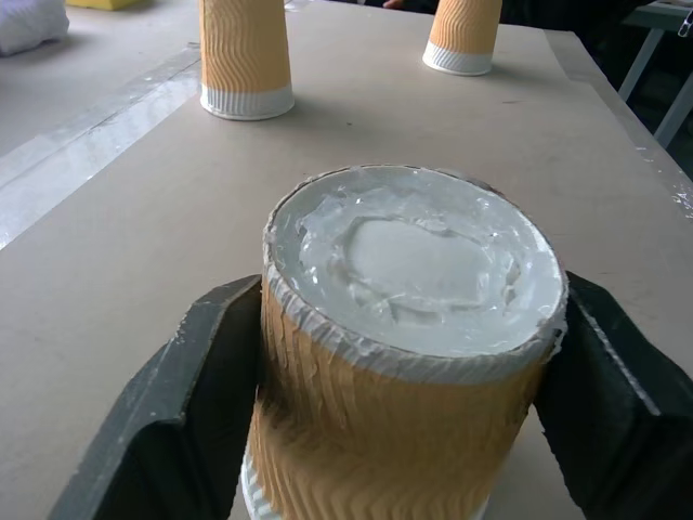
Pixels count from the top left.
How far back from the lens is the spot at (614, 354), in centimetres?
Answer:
6 centimetres
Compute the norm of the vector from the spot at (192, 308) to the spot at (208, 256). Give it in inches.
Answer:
4 inches
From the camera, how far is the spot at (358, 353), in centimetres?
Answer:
6 centimetres
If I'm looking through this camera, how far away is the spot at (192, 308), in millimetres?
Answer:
78 millimetres
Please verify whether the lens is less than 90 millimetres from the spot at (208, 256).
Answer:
no
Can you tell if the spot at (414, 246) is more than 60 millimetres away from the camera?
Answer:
yes
